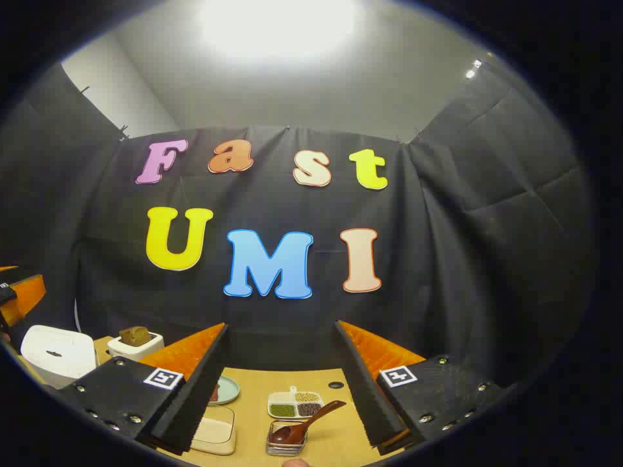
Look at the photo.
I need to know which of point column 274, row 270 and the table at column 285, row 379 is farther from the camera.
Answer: point column 274, row 270
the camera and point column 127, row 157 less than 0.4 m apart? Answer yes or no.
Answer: no
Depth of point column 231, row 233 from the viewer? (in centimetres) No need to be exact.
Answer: 85 cm
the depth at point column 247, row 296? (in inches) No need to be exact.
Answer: 31 in
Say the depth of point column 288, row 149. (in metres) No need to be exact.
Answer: 1.07 m
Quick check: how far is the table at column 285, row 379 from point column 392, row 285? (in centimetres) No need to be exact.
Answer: 65 cm
